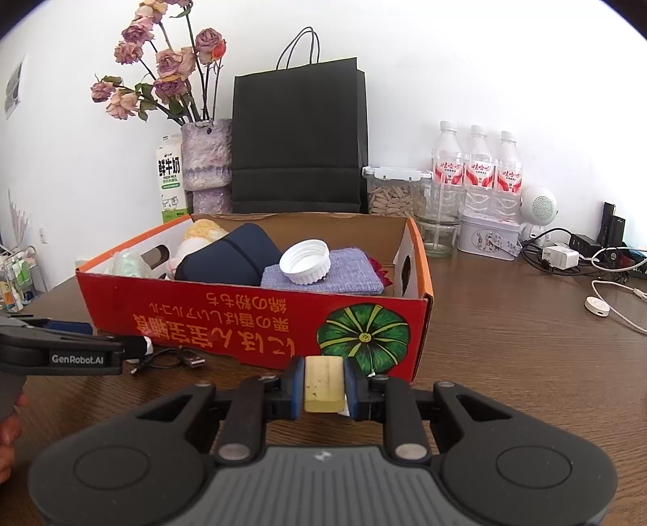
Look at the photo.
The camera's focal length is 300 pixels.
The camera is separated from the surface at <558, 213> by 48.9 cm.
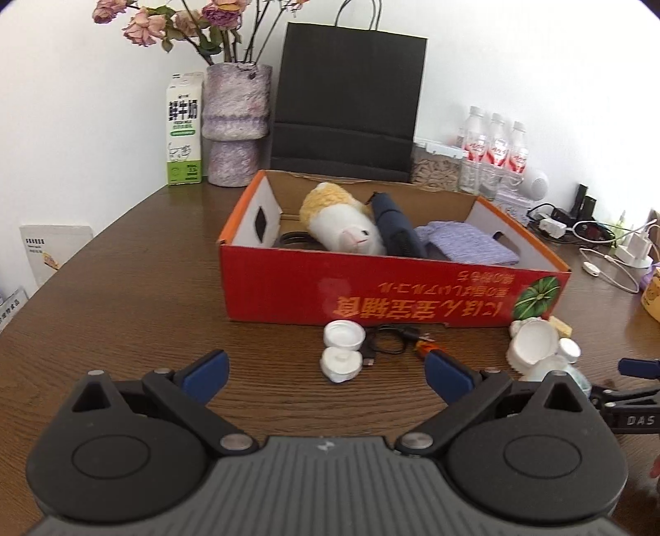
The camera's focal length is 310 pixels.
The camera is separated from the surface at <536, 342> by 21.5 cm.
